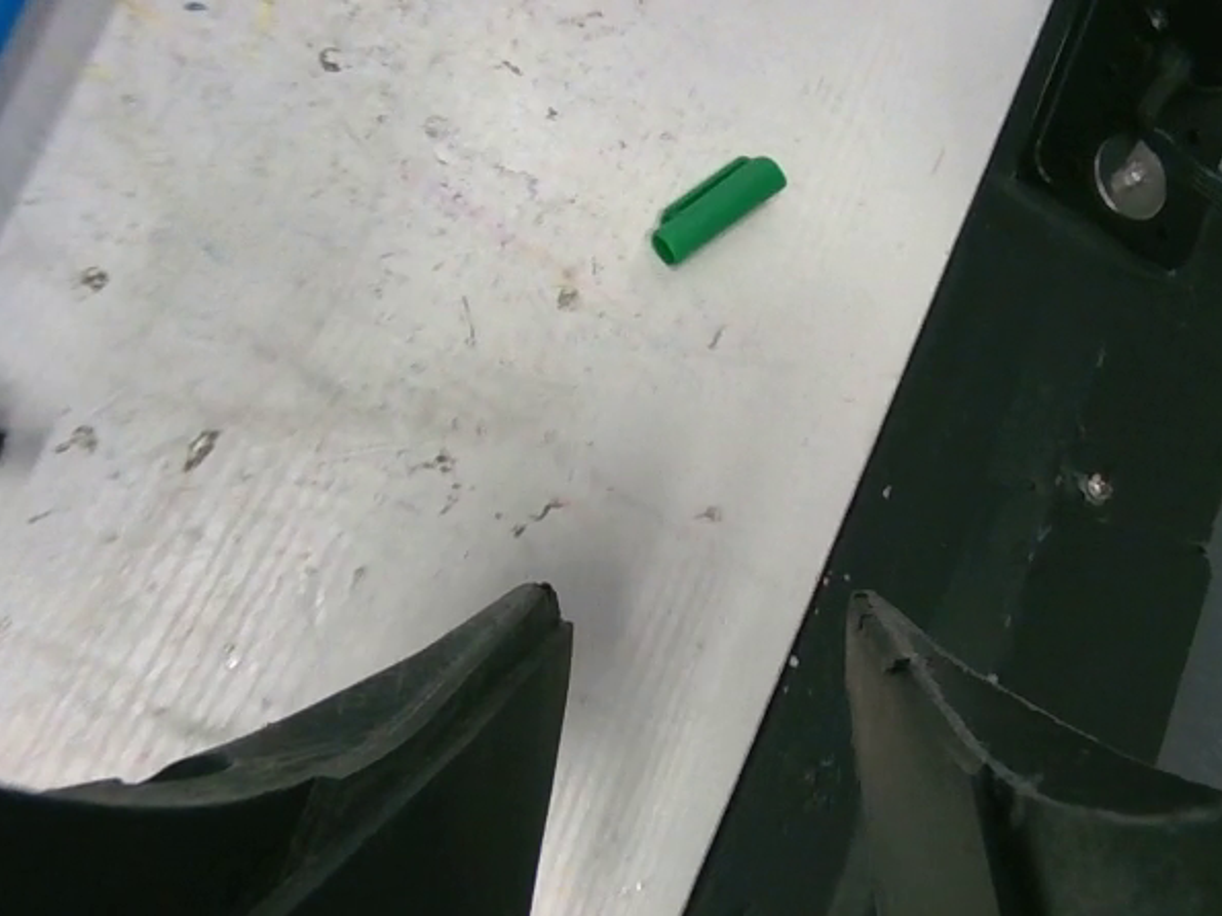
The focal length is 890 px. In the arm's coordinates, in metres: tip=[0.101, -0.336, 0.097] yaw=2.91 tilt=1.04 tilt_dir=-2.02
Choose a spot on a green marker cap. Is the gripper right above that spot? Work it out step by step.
Green marker cap: at (726, 196)
Going straight down, the gripper lands at: (595, 604)
Gap right in the image: about 0.031 m
Gap up in the image: about 0.114 m
Image right, in the arm's axes = (cos(yaw), sin(yaw)) = (cos(2.91), sin(2.91)) = (-0.973, 0.230)
Image up, in the arm's axes = (-sin(yaw), cos(yaw)) = (-0.230, -0.973)
Move = gap right * image right + gap up * image up = 0.031 * (-0.973, 0.230) + 0.114 * (-0.230, -0.973) = (-0.056, -0.104) m
Goal = tip + move = (0.101, -0.336) + (-0.056, -0.104) = (0.045, -0.440) m
Distance to move = sqrt((-0.056)^2 + (-0.104)^2) = 0.118 m
Lined up (within 0.02 m)? 0.118 >= 0.02, so no
